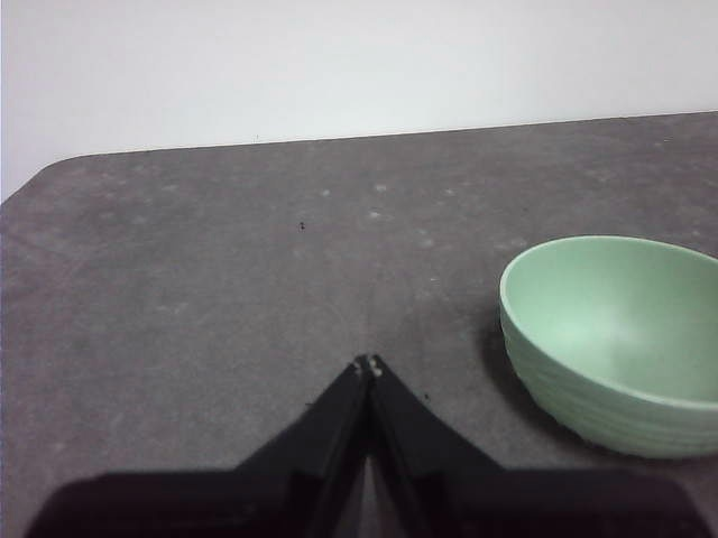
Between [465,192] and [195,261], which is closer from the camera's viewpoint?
[195,261]

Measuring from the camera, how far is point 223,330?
0.385m

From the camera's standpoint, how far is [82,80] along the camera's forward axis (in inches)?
27.51

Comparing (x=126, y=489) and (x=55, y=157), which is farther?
(x=55, y=157)

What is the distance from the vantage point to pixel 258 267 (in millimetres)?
461

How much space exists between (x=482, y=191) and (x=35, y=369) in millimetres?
466

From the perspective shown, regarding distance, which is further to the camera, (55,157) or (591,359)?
(55,157)

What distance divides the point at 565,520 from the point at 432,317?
34.2 centimetres

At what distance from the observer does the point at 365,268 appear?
0.457m

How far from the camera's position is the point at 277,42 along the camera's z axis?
70.9 cm

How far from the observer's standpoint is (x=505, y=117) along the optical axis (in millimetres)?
814

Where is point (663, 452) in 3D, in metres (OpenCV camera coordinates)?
(0.139, 0.086, 0.240)

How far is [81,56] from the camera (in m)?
0.684

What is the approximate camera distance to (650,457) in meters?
0.252

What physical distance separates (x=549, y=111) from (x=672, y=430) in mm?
696

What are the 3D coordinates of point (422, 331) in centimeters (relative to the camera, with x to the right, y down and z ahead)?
(4.1, 4.6, 37.8)

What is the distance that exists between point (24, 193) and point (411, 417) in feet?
2.294

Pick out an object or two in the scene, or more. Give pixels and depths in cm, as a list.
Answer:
- green bowl (616, 335): 34.0 cm
